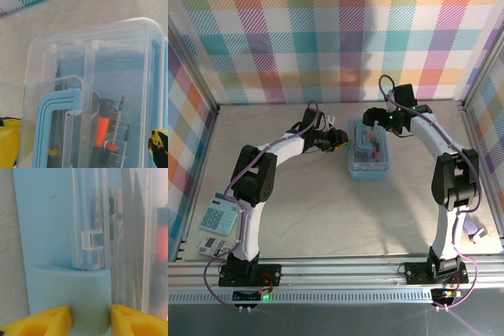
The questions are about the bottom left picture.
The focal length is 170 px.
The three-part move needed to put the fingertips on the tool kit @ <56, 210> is 2.1 centimetres to the left, 4.8 centimetres up and 3.9 centimetres forward.
